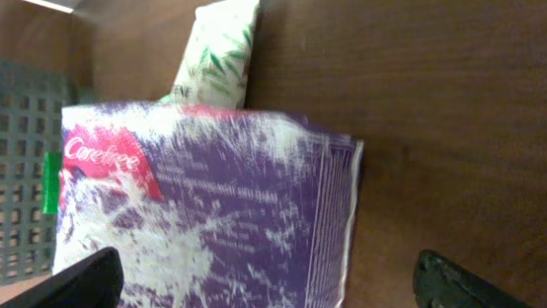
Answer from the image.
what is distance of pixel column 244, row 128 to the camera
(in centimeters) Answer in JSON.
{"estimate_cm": 10.5}
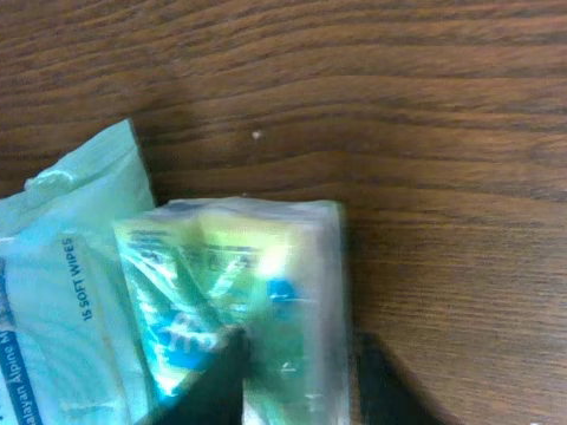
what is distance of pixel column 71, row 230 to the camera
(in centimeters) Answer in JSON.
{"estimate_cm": 10.1}
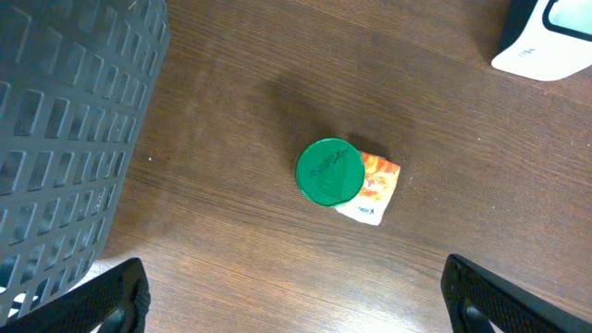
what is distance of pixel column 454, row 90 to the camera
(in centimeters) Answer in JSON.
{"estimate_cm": 37.3}
